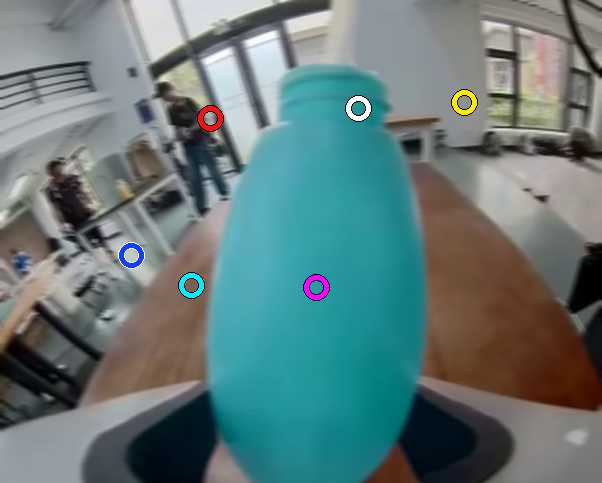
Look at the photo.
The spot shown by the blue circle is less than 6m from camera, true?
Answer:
yep
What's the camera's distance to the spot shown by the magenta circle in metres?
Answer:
0.04m
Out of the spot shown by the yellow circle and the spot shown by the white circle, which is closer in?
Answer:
the spot shown by the white circle
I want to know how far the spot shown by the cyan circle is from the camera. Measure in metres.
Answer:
0.32m
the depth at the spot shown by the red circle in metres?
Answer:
3.81m
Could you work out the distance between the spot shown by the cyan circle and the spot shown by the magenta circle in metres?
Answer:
0.34m
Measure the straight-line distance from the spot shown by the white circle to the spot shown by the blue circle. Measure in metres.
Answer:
3.63m
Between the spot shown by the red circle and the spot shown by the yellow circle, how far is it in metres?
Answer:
4.49m
